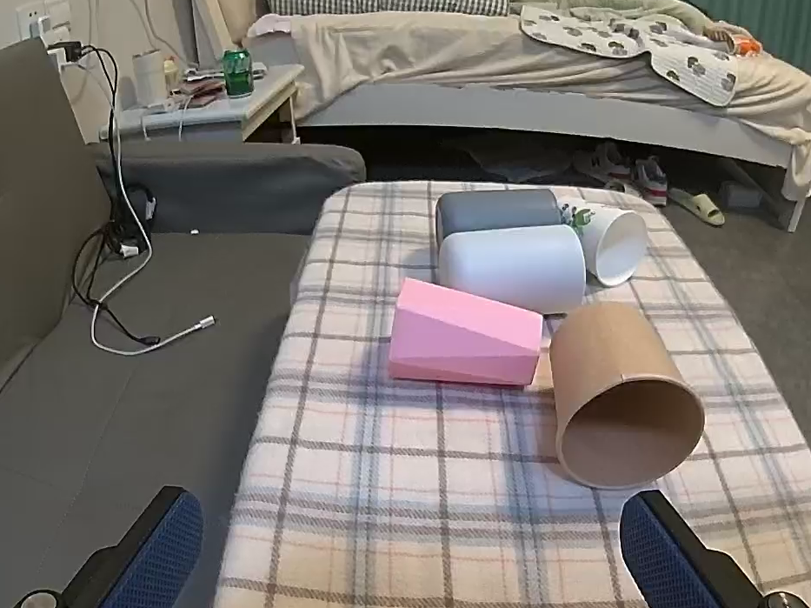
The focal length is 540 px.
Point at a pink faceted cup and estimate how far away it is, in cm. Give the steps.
Location: (465, 337)
Edge pixels: (392, 327), (541, 346)
Apparent size = sqrt((541 - 392)^2 + (346 - 327)^2) = 150 px
Real size: about 9.6 cm
Depth = focal length * real size / apparent size = 540 * 9.6 / 150 = 34.6 cm
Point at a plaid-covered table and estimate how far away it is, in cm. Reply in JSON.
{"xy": [448, 576], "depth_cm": 26.2}
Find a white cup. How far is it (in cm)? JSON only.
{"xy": [508, 267], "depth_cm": 38.1}
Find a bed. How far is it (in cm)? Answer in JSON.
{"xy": [517, 71], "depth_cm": 143.0}
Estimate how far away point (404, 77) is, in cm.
146.6
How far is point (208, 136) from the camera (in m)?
1.061
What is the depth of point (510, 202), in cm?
44.2
